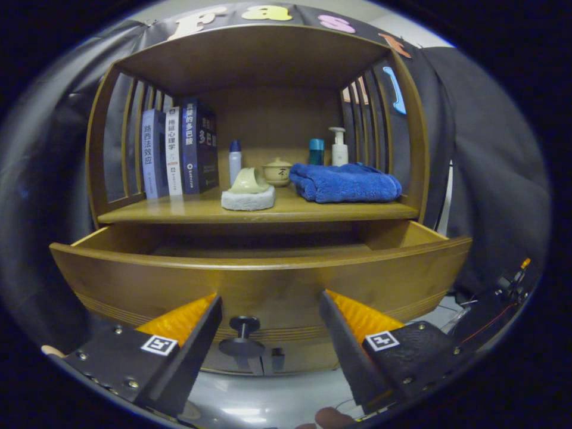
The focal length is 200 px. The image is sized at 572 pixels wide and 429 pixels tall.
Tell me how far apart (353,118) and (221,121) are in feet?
1.25

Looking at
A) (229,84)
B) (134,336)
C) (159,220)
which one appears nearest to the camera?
(134,336)

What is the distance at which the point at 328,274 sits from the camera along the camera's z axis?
13.7 centimetres

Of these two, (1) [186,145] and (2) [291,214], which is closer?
(2) [291,214]

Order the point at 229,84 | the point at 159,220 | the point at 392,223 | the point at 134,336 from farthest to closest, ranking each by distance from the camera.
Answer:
the point at 229,84 > the point at 392,223 > the point at 159,220 > the point at 134,336

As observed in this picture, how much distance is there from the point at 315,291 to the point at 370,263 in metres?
0.05

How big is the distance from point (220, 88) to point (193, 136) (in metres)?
0.27

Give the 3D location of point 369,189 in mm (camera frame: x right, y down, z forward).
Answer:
(132, -45, 286)

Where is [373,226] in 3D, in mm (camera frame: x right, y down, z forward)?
(190, 27, 390)

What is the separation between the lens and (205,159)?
439mm

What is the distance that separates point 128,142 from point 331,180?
41.2 centimetres

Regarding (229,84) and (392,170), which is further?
(229,84)

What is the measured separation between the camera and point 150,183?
37.0 cm

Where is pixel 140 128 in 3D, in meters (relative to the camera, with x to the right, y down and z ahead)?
(-0.329, -0.235, 0.313)

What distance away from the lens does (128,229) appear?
0.930ft

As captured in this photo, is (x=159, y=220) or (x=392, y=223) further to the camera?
(x=392, y=223)

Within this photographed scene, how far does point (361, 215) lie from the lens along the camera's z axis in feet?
0.83

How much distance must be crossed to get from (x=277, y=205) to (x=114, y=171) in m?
0.65

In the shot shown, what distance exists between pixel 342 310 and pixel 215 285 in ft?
0.30

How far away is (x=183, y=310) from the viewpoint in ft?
0.33

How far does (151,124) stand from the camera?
32.4 centimetres

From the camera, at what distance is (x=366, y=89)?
1.105 feet

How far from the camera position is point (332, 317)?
4.20 inches
